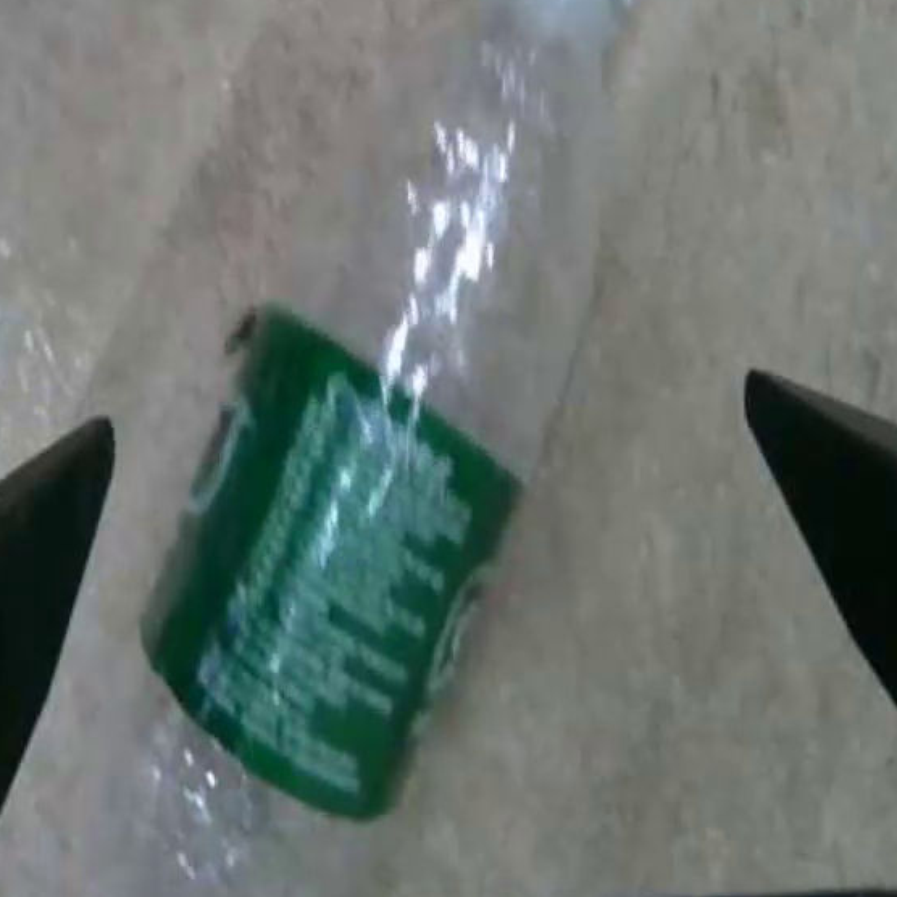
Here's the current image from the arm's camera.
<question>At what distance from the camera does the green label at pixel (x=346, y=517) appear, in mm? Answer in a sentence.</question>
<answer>From where the picture was taken, the green label at pixel (x=346, y=517) is about 137 millimeters away.</answer>
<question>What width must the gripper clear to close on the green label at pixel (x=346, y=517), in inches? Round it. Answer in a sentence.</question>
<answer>A gripper closing on the green label at pixel (x=346, y=517) needs an opening of about 2 inches.</answer>
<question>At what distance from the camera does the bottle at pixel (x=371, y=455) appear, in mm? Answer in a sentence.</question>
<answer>Along the camera's viewing axis, the bottle at pixel (x=371, y=455) is 139 millimeters out.</answer>
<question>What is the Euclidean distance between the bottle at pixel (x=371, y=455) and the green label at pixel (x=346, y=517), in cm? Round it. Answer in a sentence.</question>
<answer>The direct distance between the bottle at pixel (x=371, y=455) and the green label at pixel (x=346, y=517) works out to 1 centimeter.</answer>
